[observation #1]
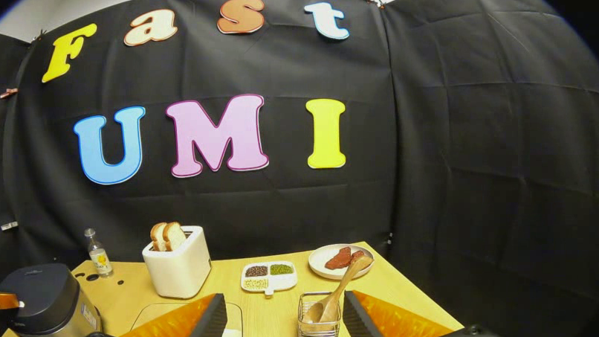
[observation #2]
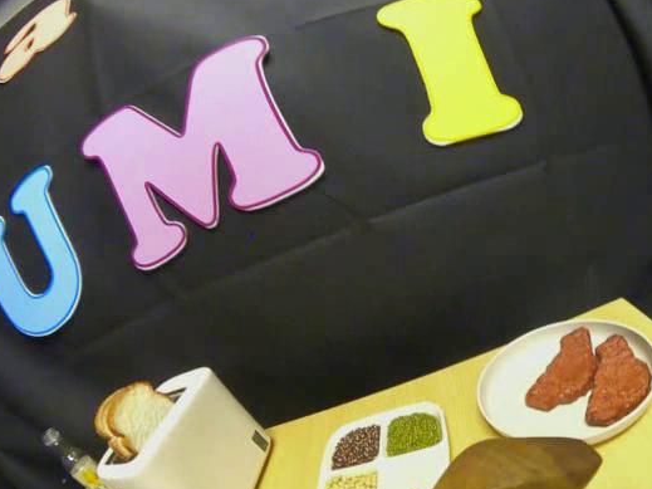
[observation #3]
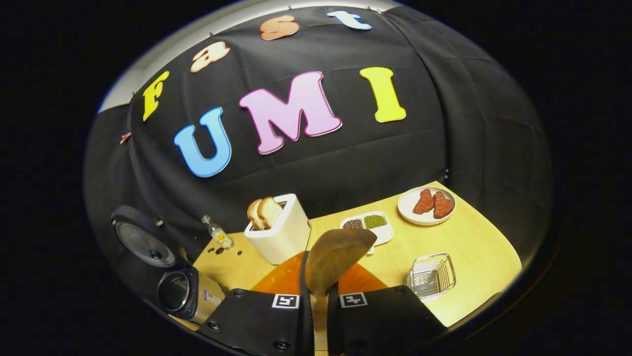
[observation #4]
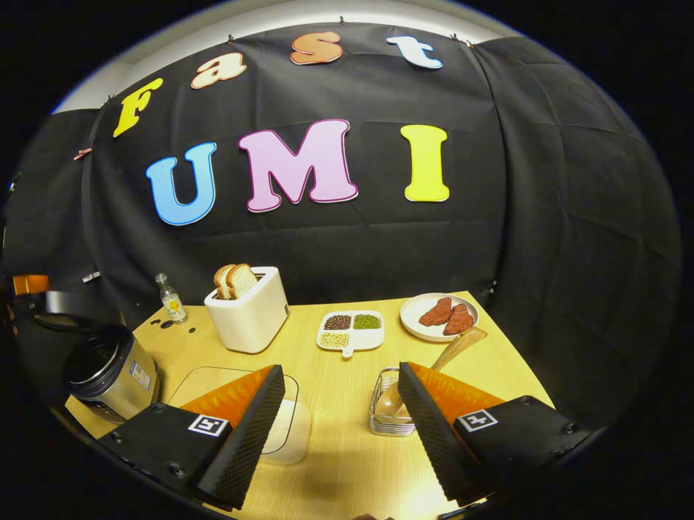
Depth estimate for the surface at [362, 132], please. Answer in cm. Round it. 63cm.
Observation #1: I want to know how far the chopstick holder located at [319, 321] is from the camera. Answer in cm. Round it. 33cm.
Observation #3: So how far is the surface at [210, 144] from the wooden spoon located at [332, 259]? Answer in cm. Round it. 72cm.
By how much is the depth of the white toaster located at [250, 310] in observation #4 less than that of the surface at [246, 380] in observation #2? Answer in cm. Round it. 20cm.
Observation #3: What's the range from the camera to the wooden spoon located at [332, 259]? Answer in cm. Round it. 8cm.
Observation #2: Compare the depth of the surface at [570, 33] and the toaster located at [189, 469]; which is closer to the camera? The toaster located at [189, 469].
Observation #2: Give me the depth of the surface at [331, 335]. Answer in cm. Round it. 63cm.
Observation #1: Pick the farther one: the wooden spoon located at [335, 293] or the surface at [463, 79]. The surface at [463, 79].
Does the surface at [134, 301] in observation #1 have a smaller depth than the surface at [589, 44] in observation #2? Yes.
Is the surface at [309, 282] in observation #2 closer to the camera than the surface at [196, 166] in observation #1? Yes.
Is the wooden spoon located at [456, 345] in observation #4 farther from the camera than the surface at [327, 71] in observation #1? No.
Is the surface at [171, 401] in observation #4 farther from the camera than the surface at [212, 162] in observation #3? No.
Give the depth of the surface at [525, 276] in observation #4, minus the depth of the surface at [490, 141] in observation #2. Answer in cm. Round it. 13cm.
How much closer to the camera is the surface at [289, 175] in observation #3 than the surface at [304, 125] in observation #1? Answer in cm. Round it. 26cm.
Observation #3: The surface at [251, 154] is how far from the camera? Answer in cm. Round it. 60cm.
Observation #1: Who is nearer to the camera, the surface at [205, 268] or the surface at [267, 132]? The surface at [205, 268].
